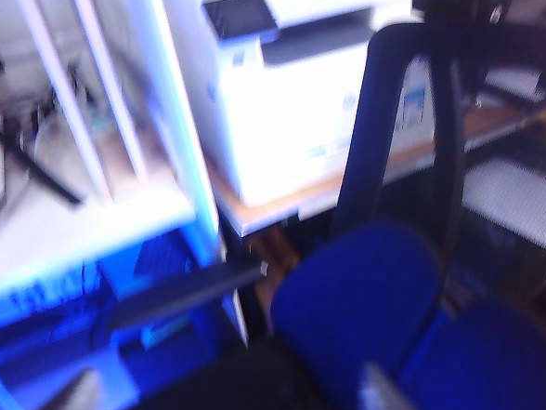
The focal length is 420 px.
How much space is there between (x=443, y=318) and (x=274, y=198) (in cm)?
35.5

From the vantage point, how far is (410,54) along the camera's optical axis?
0.510 m

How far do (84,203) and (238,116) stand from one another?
31.0 cm

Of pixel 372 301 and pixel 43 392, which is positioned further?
pixel 43 392

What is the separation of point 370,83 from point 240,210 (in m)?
0.303

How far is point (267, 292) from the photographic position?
106.1 centimetres

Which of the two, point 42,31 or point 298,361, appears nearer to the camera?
point 42,31

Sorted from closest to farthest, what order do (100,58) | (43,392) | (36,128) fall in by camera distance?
(100,58)
(36,128)
(43,392)

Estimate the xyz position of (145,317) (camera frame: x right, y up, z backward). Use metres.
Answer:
(-0.190, -0.167, -0.629)

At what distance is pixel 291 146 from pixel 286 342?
1.095 ft

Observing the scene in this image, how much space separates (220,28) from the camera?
559mm

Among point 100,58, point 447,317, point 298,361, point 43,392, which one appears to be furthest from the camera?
point 43,392

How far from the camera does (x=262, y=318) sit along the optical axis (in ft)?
3.383

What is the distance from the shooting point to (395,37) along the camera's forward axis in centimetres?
51.6

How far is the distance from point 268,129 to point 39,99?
650mm

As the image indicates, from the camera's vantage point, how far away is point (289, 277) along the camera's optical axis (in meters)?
0.631

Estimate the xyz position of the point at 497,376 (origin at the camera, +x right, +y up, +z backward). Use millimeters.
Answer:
(197, -150, -373)

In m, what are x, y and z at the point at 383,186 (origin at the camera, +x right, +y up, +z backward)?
(0.166, 0.028, -0.631)

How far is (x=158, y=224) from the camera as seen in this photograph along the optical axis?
66.9 cm

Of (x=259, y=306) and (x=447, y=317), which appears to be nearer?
(x=447, y=317)

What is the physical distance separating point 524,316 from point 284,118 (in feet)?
1.429

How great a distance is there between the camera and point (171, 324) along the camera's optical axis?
85.1 cm

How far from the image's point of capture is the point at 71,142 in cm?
90.5
